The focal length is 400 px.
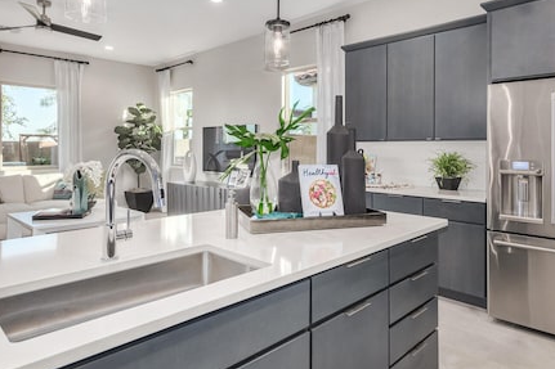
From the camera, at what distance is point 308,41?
4856 millimetres

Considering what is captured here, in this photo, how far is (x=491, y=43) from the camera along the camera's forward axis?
279cm

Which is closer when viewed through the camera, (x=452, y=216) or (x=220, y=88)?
(x=452, y=216)

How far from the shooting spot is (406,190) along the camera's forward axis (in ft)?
11.8

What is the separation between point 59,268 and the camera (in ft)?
4.04

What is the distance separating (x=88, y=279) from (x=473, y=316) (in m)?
2.80

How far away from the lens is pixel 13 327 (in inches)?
44.6

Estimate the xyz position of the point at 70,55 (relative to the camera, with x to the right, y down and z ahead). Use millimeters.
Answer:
(-3509, -2192, 6586)

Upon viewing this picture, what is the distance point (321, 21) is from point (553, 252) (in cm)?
343

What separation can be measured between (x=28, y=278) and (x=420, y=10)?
3.92m

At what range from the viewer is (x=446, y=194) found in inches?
129

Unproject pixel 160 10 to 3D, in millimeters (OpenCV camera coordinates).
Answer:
(-1384, -2061, 4545)

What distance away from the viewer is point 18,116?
6.22 m

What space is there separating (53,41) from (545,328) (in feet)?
22.3

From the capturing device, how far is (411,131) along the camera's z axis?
3.60 m

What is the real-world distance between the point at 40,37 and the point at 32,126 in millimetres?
1501

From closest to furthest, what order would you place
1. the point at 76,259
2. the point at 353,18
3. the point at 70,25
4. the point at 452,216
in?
the point at 76,259 < the point at 452,216 < the point at 353,18 < the point at 70,25

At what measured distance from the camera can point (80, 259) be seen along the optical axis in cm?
133

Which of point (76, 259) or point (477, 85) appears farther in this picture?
point (477, 85)

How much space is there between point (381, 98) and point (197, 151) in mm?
3893

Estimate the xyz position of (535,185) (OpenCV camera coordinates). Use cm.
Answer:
(172, 0, 264)

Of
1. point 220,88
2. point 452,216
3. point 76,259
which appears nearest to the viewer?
point 76,259

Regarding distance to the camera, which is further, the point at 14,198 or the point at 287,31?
the point at 14,198
